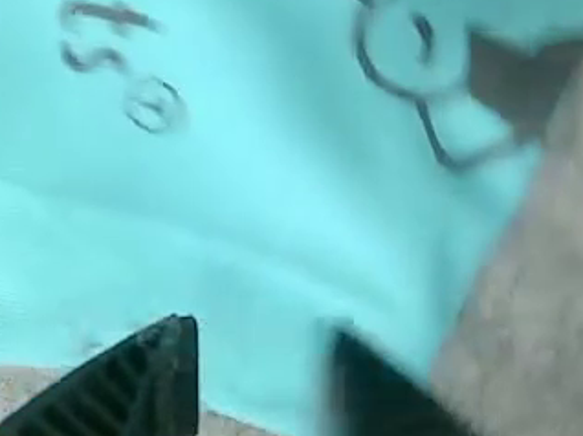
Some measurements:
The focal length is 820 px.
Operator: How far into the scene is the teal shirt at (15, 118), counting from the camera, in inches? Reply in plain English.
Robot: Relative to the camera, the teal shirt at (15, 118) sits at a depth of 7.3 in.
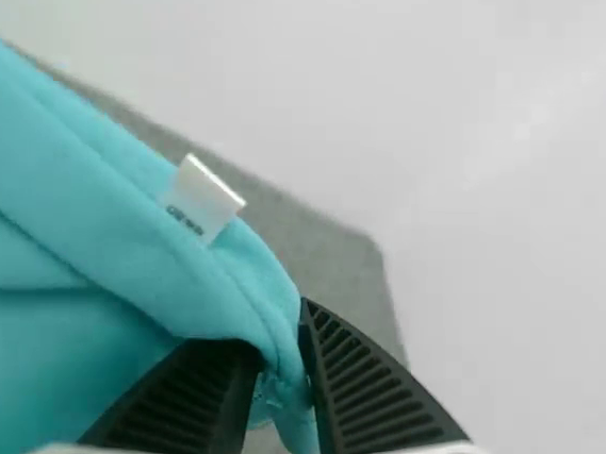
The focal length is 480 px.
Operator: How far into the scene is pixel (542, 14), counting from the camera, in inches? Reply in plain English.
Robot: Relative to the camera, pixel (542, 14) sits at a depth of 19.4 in.
